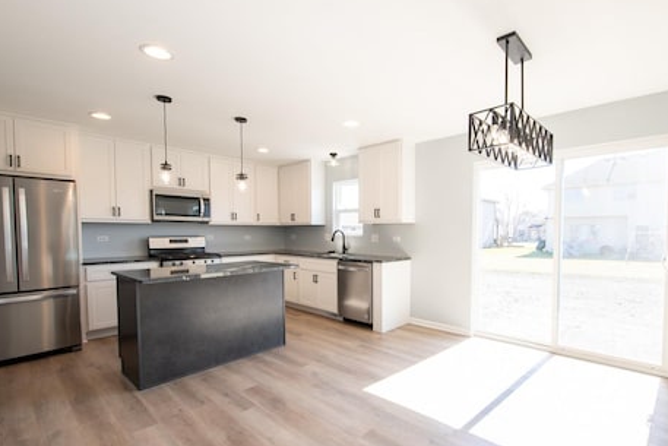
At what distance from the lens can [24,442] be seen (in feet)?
7.16

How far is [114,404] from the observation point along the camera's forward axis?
260 centimetres

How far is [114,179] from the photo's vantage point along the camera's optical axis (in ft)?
14.9

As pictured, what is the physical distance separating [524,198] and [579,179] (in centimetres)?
57

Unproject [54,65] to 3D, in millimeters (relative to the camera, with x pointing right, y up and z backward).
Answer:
(-1902, 1074, -2651)

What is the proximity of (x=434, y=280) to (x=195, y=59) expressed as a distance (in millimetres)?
3402

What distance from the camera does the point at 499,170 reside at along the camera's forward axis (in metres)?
3.81

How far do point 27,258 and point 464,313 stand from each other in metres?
4.61

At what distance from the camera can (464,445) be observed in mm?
1891

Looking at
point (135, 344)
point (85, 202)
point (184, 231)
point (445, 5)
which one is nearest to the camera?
point (445, 5)

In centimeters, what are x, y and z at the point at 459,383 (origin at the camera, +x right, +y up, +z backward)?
(108, -137, -266)

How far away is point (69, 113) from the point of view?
3.70 meters

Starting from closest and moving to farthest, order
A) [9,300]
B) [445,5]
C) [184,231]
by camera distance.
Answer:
1. [445,5]
2. [9,300]
3. [184,231]

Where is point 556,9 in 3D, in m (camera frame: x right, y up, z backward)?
(1.18, 1.11, -1.73)

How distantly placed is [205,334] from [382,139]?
303cm

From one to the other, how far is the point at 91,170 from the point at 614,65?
17.3 feet

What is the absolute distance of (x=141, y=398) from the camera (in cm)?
269

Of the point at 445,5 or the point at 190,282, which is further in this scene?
the point at 190,282

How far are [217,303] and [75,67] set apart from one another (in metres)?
2.07

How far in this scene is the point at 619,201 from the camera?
9.67 ft

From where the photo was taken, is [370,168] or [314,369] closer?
[314,369]

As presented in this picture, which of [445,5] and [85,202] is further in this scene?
[85,202]

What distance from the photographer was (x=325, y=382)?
2.82 m
